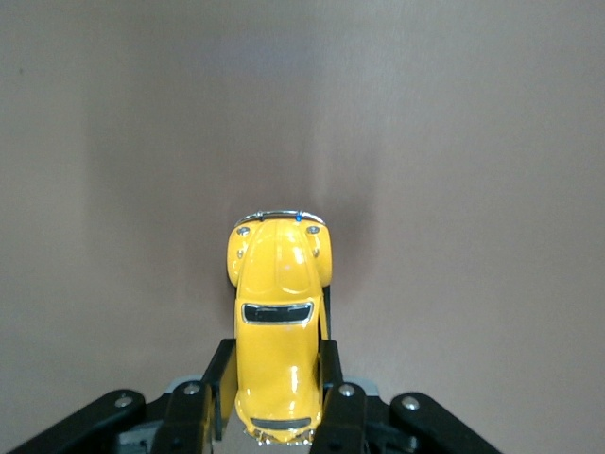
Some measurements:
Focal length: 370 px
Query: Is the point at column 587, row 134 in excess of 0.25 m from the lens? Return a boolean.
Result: false
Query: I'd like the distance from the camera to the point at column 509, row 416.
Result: approximately 0.189 m
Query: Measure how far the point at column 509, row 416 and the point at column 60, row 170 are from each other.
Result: approximately 0.259 m
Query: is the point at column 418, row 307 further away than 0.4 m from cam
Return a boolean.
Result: false
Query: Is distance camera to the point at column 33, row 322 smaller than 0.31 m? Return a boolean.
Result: true
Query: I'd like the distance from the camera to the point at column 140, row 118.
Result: approximately 0.174 m
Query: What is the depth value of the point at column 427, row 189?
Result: approximately 0.178 m
